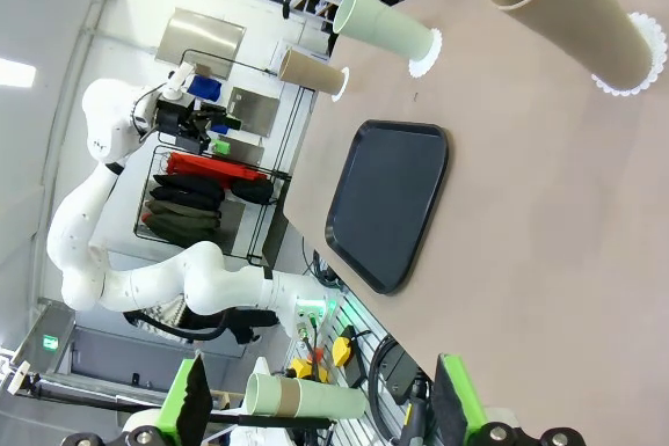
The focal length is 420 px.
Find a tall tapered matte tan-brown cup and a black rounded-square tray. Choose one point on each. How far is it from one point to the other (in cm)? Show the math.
Tall tapered matte tan-brown cup: pixel (561, 0), depth ≈ 21.7 cm
Black rounded-square tray: pixel (386, 197), depth ≈ 68.7 cm
Gap across the image ≈ 9.7 cm
Depth gap = 68.7 − 21.7 = 47.0 cm
Straight-line distance = √(gap across the image² + depth gap²) = √(9.7² + 47.0²) = 48.0 cm
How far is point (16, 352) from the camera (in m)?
3.362
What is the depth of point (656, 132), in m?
0.258
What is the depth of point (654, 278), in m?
0.249
